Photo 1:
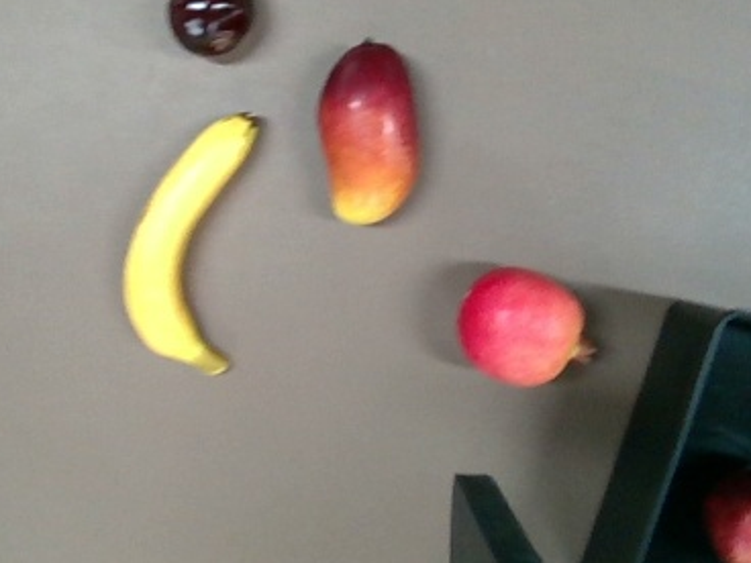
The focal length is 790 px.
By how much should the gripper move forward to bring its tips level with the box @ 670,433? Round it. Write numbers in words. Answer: Twelve inches
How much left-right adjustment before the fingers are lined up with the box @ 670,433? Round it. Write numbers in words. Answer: Ten inches to the right
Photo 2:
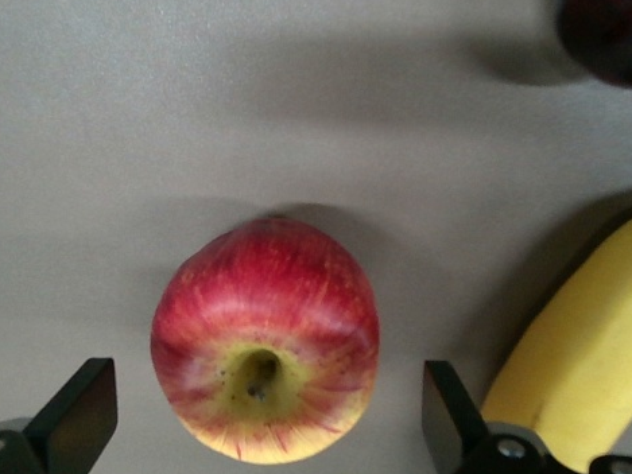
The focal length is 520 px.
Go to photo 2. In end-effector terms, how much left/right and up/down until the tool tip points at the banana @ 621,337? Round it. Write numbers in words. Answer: Four inches to the right and one inch up
